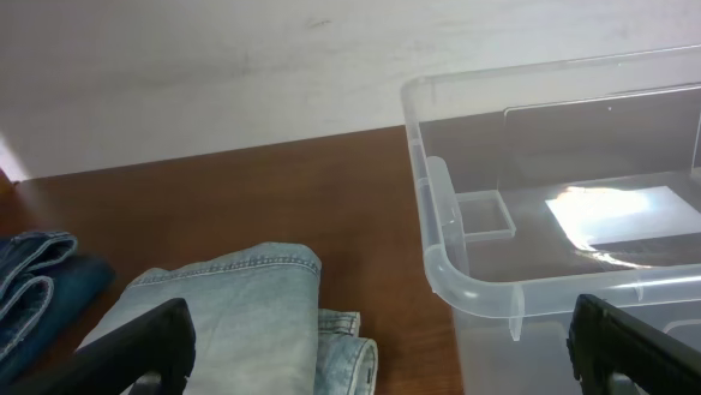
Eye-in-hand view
the container at pixel (x=591, y=159) is the destination; in depth from the camera, the cloth at pixel (x=265, y=345) goes farther
Looking at the gripper, you'd find the cloth at pixel (x=265, y=345) off to the left in this shot.
In image terms, to be aligned with the gripper, the container at pixel (x=591, y=159) must travel to the left.
In image terms, the vertical direction the container at pixel (x=591, y=159) must move to reach the cloth at pixel (x=265, y=345) is down.
